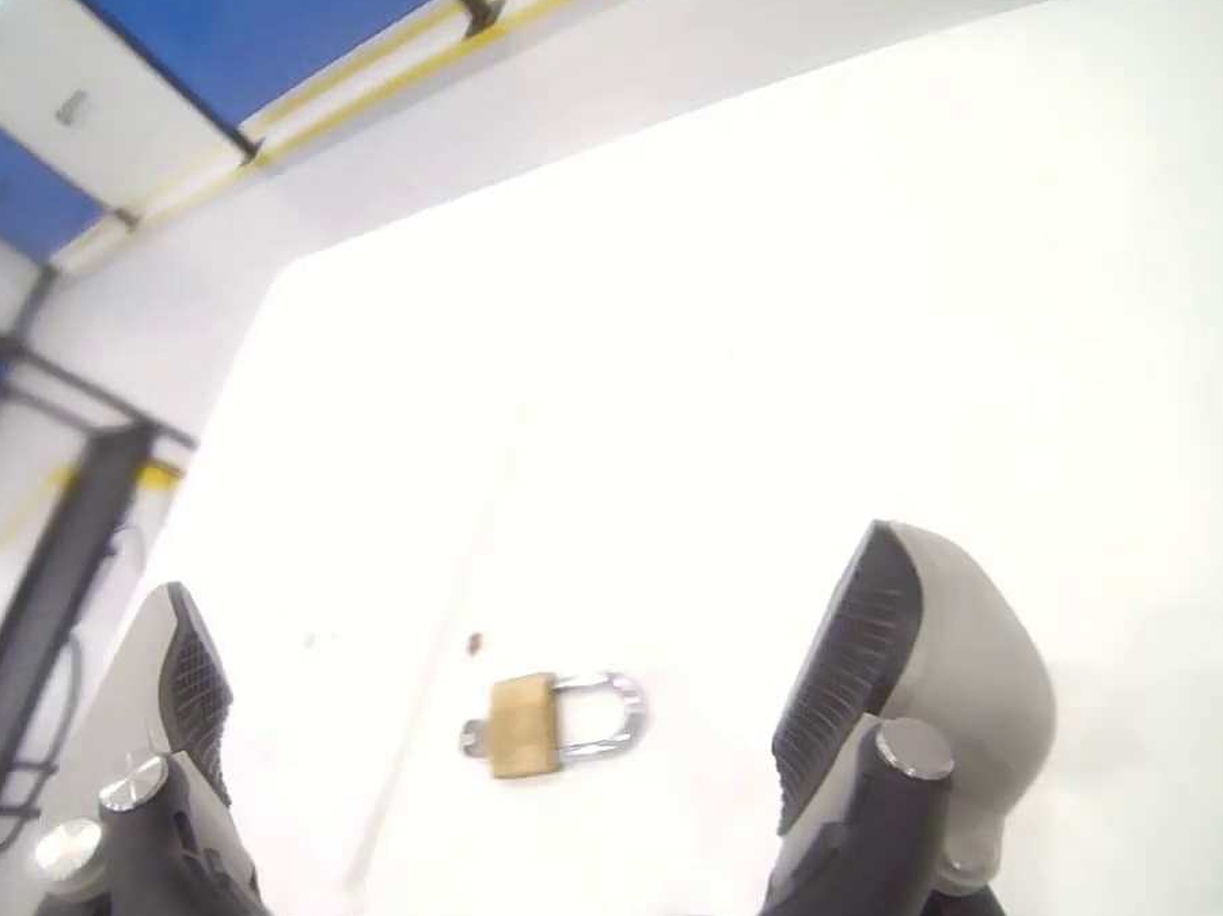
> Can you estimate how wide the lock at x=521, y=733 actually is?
4.3 centimeters
